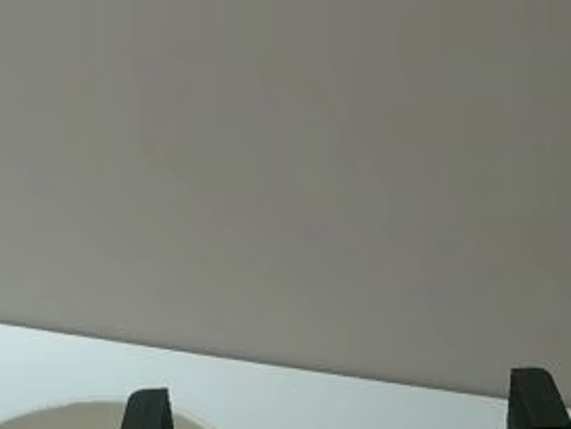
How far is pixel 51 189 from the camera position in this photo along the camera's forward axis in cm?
46.4

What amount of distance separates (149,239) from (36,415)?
0.22 meters

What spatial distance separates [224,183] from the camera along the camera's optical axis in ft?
1.41

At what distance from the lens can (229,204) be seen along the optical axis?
1.427 ft

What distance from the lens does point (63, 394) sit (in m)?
0.44

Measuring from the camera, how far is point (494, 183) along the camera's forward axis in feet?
1.27

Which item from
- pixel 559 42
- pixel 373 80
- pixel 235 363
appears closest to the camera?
pixel 559 42

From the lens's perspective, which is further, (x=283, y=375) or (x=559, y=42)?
(x=283, y=375)

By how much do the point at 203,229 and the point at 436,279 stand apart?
0.411 feet

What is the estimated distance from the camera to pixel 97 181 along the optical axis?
45.2 centimetres

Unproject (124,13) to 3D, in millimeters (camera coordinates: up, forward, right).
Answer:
(100, 406, -80)

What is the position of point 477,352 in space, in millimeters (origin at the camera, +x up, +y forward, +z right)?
(-71, 429, 100)

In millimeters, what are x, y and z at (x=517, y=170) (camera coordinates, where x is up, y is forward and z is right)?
(21, 382, 109)

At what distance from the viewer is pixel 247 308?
45.9cm

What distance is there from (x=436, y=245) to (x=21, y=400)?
22.7cm

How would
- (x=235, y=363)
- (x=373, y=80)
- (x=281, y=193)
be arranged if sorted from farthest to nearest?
(x=235, y=363) → (x=281, y=193) → (x=373, y=80)

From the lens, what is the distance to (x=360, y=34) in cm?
37.6

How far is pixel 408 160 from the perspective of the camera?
39.6cm

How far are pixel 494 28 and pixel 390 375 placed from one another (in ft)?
0.65

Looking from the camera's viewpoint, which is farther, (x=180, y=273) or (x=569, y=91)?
(x=180, y=273)

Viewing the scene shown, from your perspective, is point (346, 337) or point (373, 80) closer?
point (373, 80)

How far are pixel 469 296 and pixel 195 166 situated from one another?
0.510ft

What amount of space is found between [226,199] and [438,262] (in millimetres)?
114
